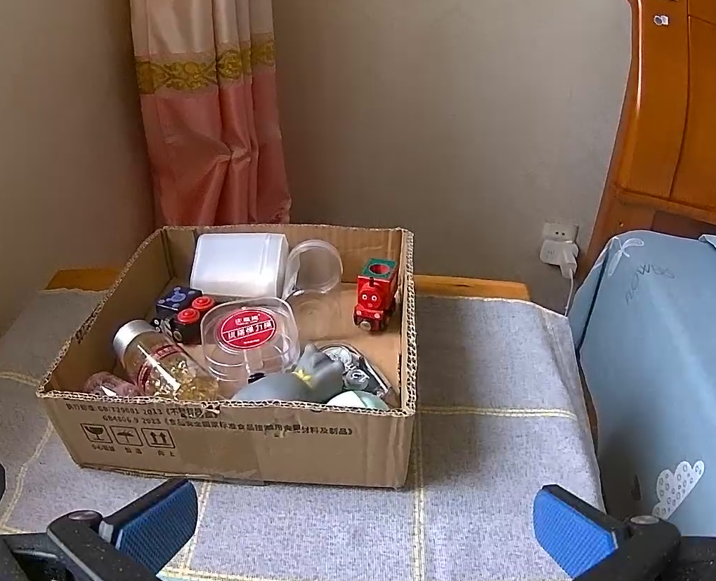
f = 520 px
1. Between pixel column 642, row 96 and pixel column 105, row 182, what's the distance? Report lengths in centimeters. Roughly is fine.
97 cm
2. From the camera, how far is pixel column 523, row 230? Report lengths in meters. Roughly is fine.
1.22 m
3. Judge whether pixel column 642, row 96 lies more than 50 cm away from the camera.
yes
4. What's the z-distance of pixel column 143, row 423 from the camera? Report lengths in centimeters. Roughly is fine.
31 cm
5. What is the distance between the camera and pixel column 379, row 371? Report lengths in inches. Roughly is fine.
16 in
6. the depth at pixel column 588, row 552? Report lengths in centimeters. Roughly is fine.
9 cm
